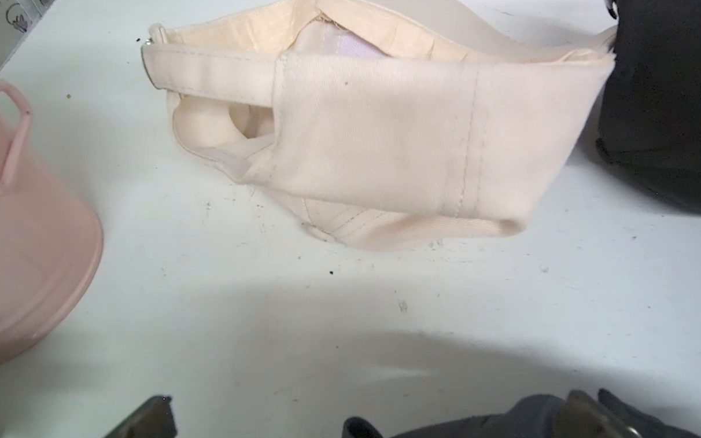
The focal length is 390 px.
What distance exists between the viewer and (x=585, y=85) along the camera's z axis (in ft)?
0.418

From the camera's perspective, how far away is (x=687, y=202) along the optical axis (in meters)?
0.181

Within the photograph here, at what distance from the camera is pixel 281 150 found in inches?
5.58

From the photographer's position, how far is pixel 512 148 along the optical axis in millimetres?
129

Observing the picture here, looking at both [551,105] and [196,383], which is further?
[196,383]

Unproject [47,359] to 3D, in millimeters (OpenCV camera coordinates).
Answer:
(-132, 56, 180)

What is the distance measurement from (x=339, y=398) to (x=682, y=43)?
0.190 metres

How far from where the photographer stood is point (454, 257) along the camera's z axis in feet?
0.663

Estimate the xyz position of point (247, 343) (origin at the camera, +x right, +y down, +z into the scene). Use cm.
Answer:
(-4.6, 5.2, 18.2)

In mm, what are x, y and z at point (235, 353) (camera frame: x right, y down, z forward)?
(-51, 55, 180)

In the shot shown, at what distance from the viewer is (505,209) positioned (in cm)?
14.0

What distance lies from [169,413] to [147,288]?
11.3 cm

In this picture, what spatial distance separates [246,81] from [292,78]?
0.061ft

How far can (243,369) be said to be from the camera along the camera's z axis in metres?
0.176

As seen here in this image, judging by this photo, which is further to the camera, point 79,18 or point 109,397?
point 79,18

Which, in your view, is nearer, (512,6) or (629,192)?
(629,192)

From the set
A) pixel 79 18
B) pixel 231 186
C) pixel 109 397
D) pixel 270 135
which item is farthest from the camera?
pixel 79 18

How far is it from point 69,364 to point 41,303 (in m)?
0.027

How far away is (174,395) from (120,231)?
90 millimetres

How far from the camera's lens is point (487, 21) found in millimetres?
321

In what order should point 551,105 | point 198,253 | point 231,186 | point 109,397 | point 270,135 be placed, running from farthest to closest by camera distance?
point 231,186 → point 198,253 → point 109,397 → point 270,135 → point 551,105

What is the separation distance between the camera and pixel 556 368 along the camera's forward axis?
0.569 ft

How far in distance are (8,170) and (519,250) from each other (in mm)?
223
